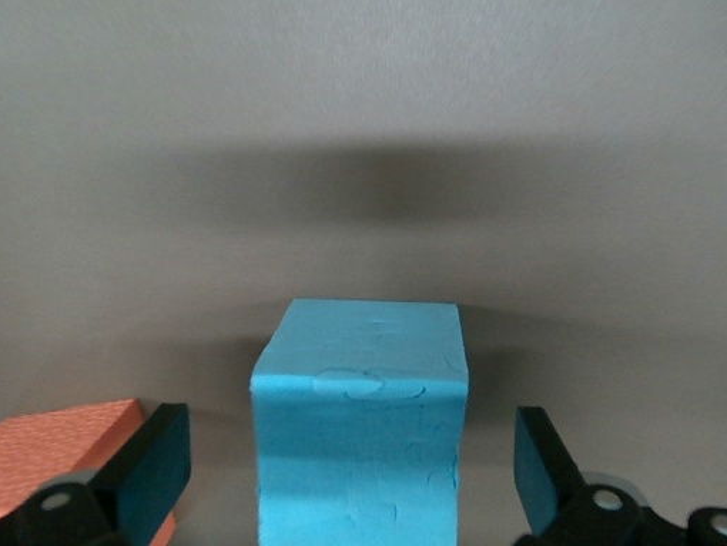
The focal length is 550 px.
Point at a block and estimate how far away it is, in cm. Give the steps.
Location: (358, 381)
Edges: (254, 422), (462, 422)
Size in pixels = 462 - 254 = 208 px
Real size ~ 5.7 cm
Distance = focal length * real size / size in pixels = 550 * 5.7 / 208 = 15.1 cm
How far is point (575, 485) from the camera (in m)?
0.11
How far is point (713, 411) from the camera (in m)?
0.21
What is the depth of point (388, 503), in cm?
15.5
